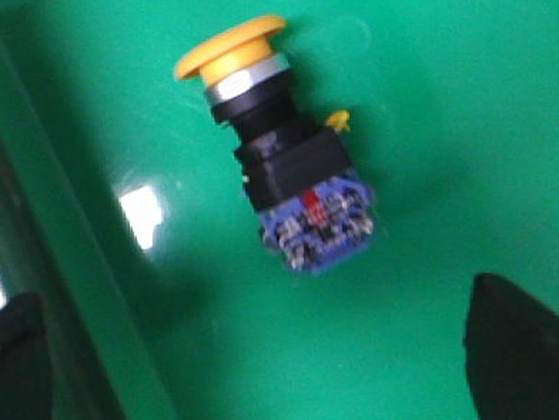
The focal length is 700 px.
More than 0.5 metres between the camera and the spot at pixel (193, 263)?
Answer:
Nope
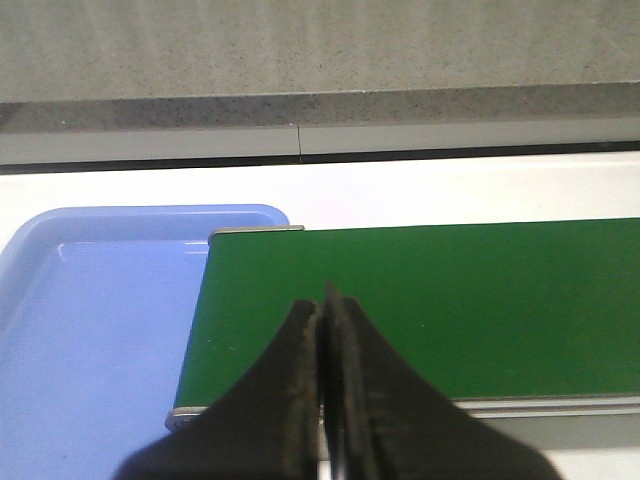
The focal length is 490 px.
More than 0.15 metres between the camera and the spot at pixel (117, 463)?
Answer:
Yep
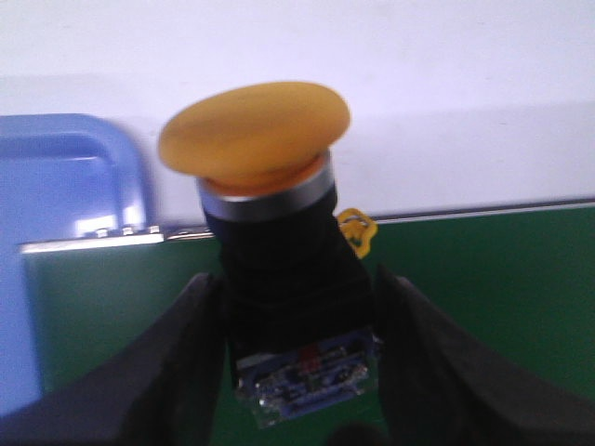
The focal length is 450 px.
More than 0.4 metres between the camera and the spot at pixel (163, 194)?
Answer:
Nope
